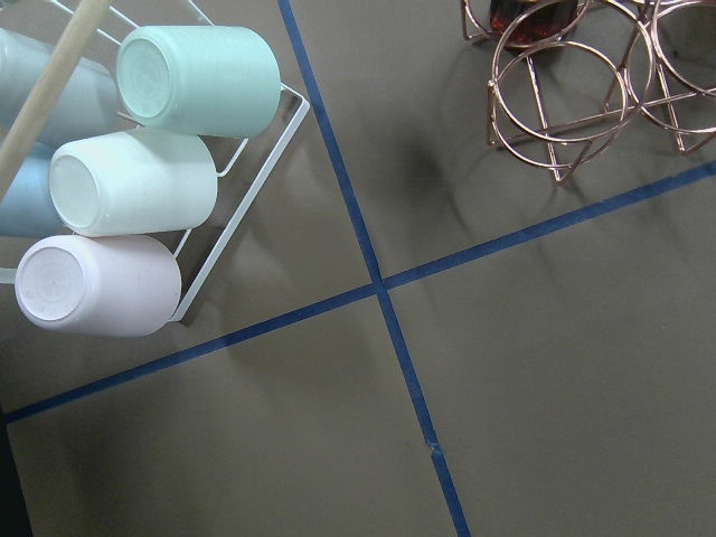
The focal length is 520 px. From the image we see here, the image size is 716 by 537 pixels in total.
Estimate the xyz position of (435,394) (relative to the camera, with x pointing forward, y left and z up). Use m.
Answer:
(0.413, -0.061, -0.098)

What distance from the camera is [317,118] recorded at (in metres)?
0.447

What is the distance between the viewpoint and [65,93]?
36.6 centimetres

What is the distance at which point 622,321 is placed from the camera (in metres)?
0.384

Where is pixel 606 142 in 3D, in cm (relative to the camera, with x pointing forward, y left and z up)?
(36.1, -17.3, 9.0)

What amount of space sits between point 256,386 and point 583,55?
375mm

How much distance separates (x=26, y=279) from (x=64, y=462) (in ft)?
0.864

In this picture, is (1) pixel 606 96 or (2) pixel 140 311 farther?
(1) pixel 606 96

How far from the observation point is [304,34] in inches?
17.86

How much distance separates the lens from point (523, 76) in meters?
0.409

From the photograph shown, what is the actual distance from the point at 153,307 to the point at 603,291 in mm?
324

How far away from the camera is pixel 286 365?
44.3 cm

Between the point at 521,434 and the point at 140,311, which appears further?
the point at 521,434

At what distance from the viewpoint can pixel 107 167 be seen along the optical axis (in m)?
0.306

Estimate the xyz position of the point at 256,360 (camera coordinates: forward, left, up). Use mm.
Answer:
(450, 88, -77)

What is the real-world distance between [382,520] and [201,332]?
0.220 m

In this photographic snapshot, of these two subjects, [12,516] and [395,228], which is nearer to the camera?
[395,228]

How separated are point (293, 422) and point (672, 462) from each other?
289 millimetres

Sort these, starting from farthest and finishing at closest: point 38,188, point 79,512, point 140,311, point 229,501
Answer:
point 79,512
point 229,501
point 38,188
point 140,311

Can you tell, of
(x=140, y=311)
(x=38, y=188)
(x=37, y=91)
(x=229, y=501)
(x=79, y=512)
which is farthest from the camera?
(x=79, y=512)

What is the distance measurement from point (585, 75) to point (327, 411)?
0.335 meters

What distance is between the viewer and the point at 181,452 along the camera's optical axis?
1.515 feet

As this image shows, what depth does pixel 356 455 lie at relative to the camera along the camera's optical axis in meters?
0.425
